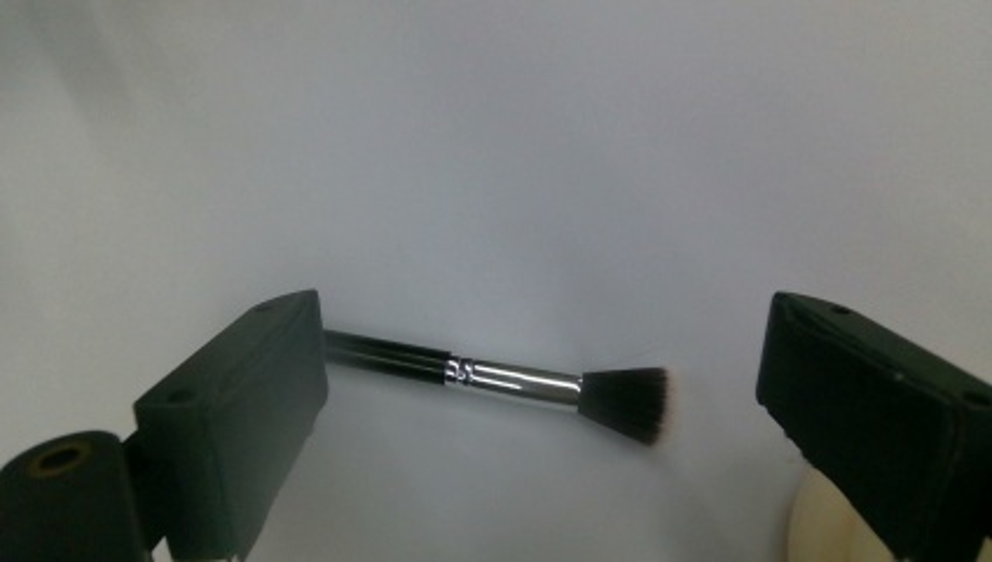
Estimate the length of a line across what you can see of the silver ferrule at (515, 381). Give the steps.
Actual size ≈ 4.6 cm
Edges: (445, 367), (578, 394)
Size in the image = √((578 − 445)² + (394 − 367)²) = 136 px
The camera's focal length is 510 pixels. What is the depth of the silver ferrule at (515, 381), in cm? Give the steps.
Depth = focal length × actual size ÷ size in the image = 510 × 4.6 ÷ 136 = 17.2 cm
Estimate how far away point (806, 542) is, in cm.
14.4
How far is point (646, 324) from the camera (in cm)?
18.4
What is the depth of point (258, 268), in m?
0.21
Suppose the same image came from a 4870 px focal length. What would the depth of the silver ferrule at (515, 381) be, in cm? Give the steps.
Depth = focal length × actual size ÷ size in the image = 4870 × 4.6 ÷ 136 = 164.7 cm
